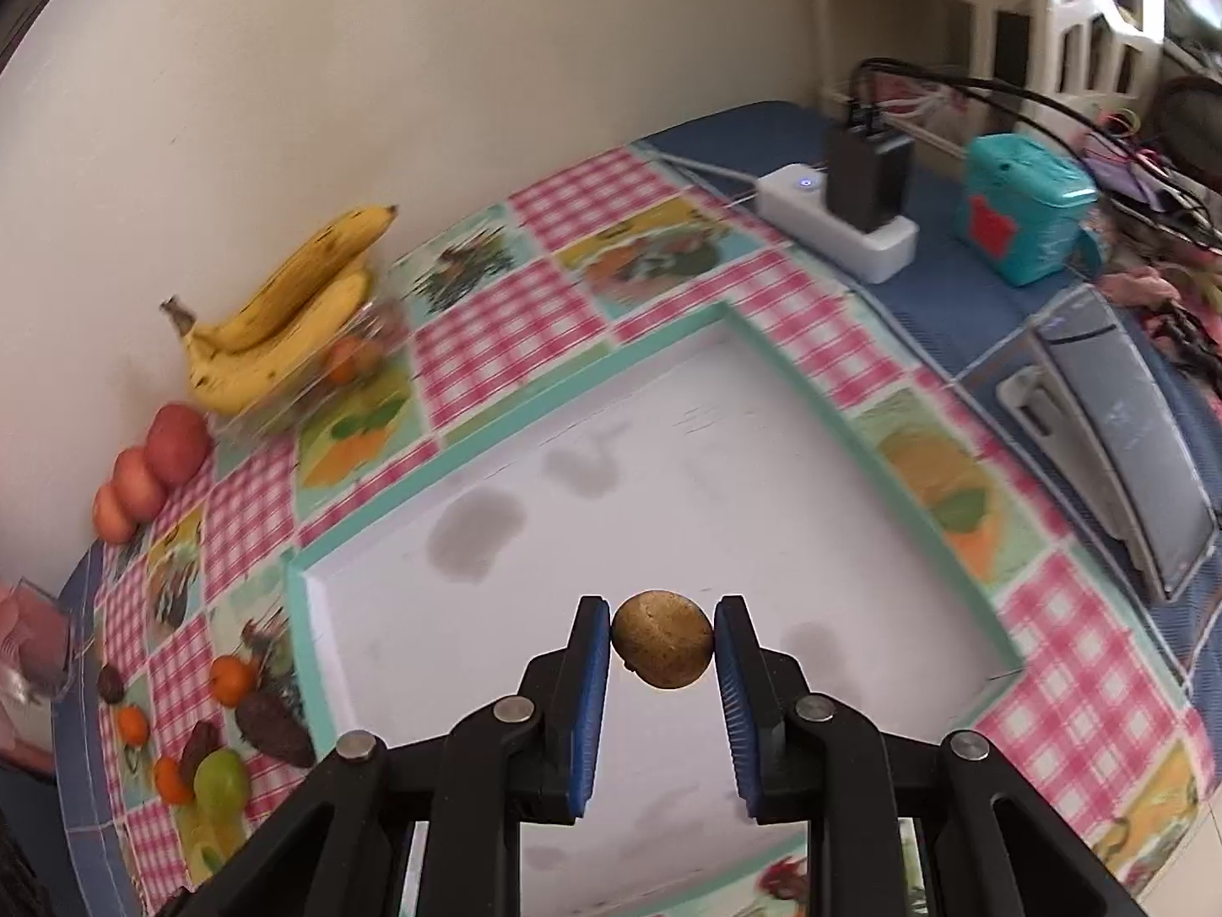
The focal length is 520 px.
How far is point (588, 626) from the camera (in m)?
0.102
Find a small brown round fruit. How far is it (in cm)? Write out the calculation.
Position in the image: (660, 632)
Edges: (621, 605), (705, 669)
Apparent span = sqrt((705 - 621)**2 + (669 - 605)**2) = 106 px
True span ~ 2.5 cm
Distance = focal length * true span / apparent span = 520 * 2.5 / 106 = 12.3 cm
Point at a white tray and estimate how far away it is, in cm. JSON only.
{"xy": [693, 475], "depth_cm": 24.7}
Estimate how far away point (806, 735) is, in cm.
7.1
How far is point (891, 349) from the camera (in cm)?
26.4
